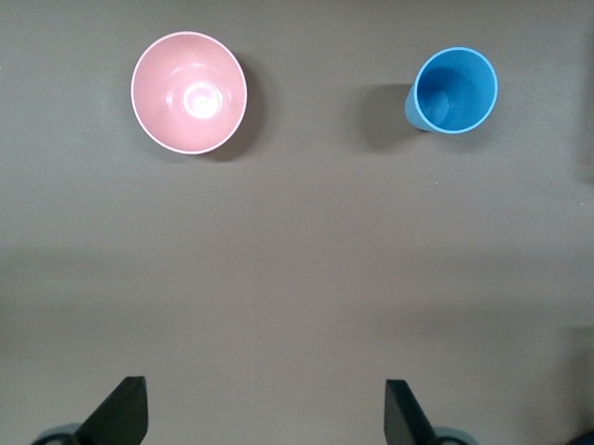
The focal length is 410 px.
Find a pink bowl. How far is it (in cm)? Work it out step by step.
Location: (187, 82)
Endpoints: (162, 145), (215, 40)
Size in pixels = sqrt((215 - 162)^2 + (145 - 40)^2) = 118 px
Real size: about 13.5 cm
Depth = focal length * real size / size in pixels = 410 * 13.5 / 118 = 46.9 cm
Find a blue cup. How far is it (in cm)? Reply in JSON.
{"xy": [453, 95], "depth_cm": 48.3}
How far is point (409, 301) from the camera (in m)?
0.545
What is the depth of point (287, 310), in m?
0.555
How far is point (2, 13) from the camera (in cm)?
50.6
